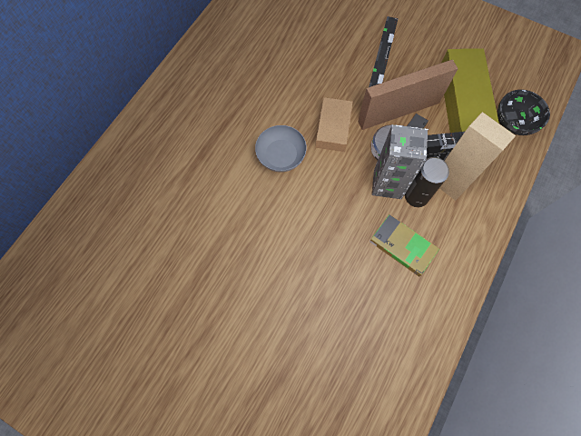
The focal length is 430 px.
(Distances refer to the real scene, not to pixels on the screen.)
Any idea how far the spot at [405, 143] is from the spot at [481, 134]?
4.9 inches.
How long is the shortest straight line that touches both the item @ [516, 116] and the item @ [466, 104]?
0.7 inches.
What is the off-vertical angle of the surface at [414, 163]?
0°.
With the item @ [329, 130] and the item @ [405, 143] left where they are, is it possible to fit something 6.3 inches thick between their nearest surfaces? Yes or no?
No.
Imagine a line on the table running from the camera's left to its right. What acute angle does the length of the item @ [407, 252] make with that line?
38°.
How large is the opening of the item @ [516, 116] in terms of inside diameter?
3.9 inches.
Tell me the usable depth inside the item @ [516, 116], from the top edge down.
1.6 inches.
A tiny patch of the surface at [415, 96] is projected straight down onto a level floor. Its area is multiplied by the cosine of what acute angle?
90°.
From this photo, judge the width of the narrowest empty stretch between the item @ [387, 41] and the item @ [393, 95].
0.7 inches.
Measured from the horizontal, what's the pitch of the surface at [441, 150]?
89°.
